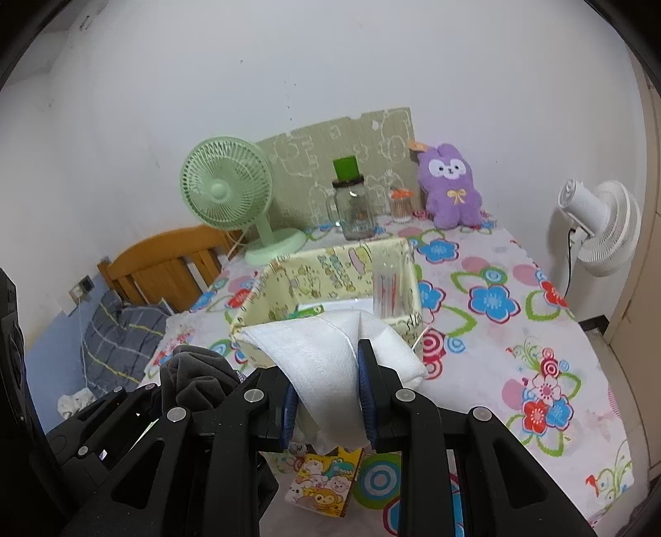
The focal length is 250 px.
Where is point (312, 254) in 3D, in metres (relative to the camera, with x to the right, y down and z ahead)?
(-0.022, -0.040, 0.357)

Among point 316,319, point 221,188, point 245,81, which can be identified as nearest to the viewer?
point 316,319

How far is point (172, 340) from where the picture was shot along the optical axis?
0.438m

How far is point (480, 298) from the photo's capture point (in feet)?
1.066

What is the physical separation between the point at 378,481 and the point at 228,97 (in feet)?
2.781

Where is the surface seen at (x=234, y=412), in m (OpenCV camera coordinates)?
(-0.029, 0.040, 0.067)

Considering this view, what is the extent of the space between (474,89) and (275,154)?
57.7 cm

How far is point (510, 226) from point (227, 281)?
82.3 centimetres

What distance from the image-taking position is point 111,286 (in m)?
1.014

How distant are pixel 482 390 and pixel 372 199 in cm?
56.7

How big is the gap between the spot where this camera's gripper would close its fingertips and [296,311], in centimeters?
27.7

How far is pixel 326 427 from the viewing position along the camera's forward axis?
0.093 metres

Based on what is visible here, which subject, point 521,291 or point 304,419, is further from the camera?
point 521,291

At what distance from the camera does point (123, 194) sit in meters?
0.735

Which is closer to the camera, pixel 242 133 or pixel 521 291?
pixel 521 291

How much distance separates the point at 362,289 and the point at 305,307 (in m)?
0.098

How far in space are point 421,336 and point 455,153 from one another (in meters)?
0.520

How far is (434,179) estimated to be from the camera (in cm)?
50.7

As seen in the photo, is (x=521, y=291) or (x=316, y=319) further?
(x=521, y=291)

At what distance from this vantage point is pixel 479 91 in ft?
1.400

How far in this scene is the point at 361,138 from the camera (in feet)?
1.882

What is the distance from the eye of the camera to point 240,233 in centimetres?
77.6

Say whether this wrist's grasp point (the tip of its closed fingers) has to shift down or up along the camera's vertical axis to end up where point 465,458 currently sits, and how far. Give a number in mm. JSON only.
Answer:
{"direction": "down", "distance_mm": 17}

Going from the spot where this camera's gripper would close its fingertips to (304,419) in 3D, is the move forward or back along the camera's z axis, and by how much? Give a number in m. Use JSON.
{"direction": "back", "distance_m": 0.033}

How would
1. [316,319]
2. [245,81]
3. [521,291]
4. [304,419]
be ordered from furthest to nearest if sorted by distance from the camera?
[245,81] > [521,291] > [316,319] > [304,419]

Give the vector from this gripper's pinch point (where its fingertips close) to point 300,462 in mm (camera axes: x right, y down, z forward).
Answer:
(-29, 144, 81)

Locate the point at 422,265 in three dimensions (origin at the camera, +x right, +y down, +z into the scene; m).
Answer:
(0.168, -0.032, 0.434)
